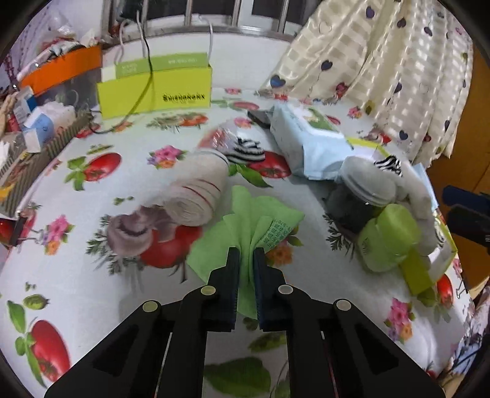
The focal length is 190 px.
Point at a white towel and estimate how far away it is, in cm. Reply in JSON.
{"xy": [193, 197], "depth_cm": 14.3}
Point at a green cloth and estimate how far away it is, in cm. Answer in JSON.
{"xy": [259, 221], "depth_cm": 13.7}
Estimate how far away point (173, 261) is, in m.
0.145
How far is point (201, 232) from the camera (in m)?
0.167
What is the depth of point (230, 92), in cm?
49.1
